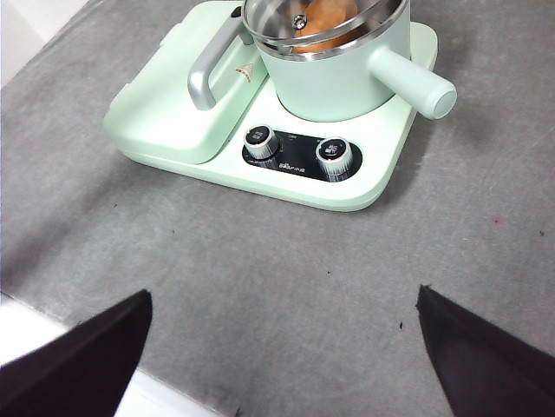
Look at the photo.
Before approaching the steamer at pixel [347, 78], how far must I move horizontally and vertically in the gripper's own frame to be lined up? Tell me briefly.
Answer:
It's 59 millimeters right and 51 millimeters up.
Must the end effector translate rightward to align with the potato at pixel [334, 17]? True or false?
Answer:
True
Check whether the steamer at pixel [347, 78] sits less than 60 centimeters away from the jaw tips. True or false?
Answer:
True
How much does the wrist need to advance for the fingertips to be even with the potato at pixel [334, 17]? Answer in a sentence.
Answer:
The along-axis distance from the fingertips to the potato at pixel [334, 17] works out to 318 millimeters.
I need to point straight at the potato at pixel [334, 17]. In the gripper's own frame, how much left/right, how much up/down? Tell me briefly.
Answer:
The gripper should go 48 millimeters right and 105 millimeters up.
